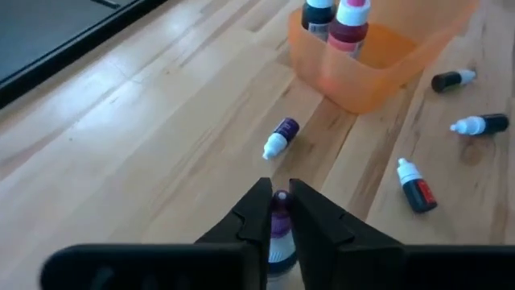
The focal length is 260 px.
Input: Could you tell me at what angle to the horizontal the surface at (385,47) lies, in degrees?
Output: 0
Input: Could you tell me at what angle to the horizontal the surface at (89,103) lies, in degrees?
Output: 0
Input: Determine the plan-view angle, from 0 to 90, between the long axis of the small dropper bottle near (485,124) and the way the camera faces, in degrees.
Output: 88
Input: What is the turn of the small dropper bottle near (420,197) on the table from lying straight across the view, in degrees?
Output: 81
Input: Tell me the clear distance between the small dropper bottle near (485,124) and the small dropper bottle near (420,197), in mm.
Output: 75
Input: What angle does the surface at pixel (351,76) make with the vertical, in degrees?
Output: 3
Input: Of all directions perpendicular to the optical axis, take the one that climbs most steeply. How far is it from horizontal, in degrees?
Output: 34
